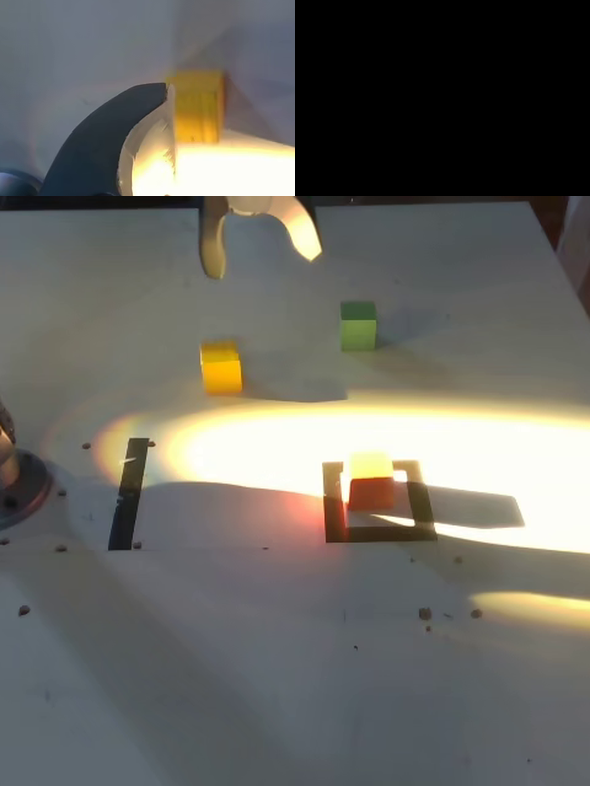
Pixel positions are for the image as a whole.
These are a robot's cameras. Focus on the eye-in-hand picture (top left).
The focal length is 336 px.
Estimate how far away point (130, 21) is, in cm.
25.3
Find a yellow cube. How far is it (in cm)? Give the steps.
Position in the image: (196, 104)
Endpoints: (196, 70), (196, 143)
Size in pixels = 143 - 70 = 73 px
Actual size: about 5.5 cm
Depth = focal length * actual size / size in pixels = 336 * 5.5 / 73 = 25.3 cm
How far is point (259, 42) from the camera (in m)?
0.237
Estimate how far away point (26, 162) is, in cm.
36.0
